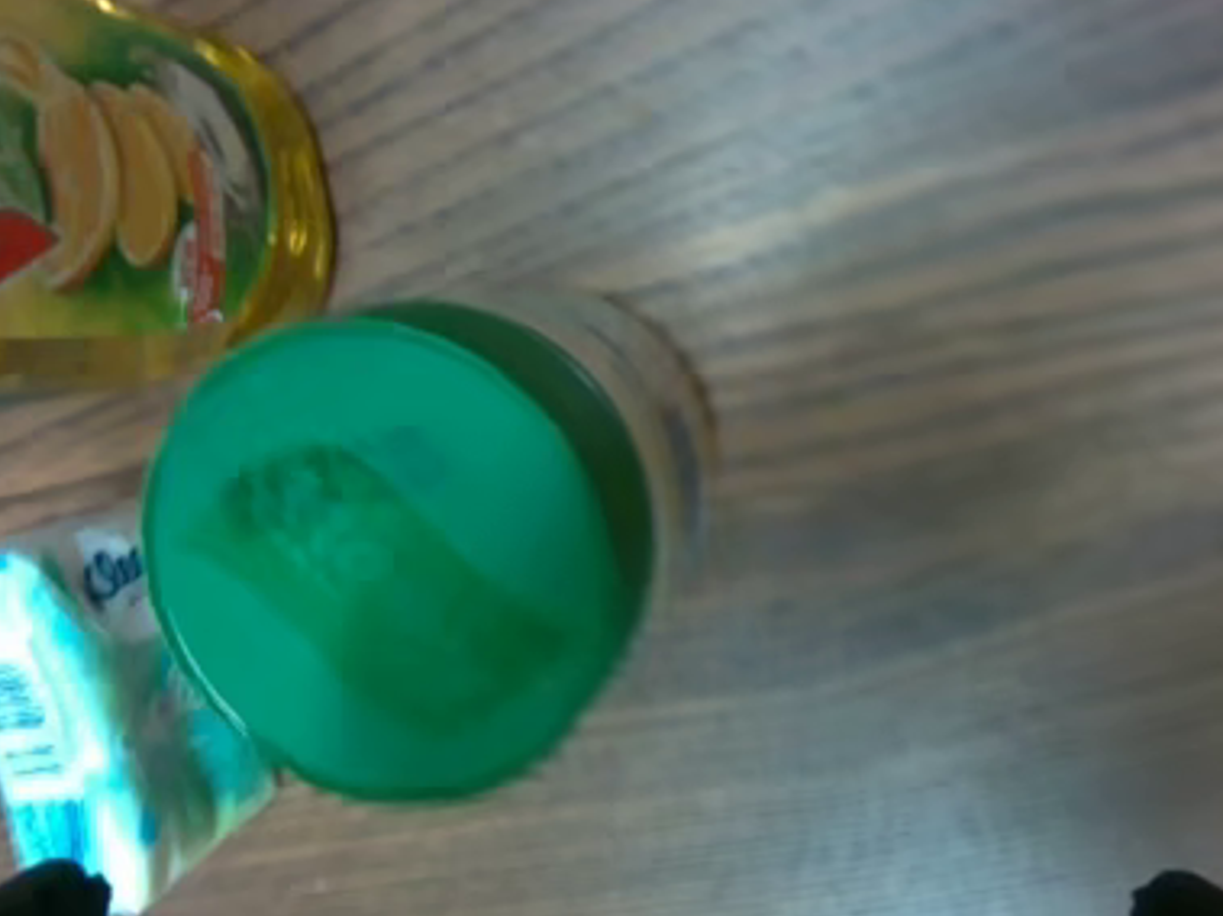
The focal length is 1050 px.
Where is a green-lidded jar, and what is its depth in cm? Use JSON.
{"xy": [427, 495], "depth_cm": 12.9}
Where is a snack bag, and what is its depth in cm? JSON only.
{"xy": [130, 778], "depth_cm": 19.9}
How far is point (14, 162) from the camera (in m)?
0.130
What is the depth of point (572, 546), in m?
0.127
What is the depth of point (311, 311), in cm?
20.8
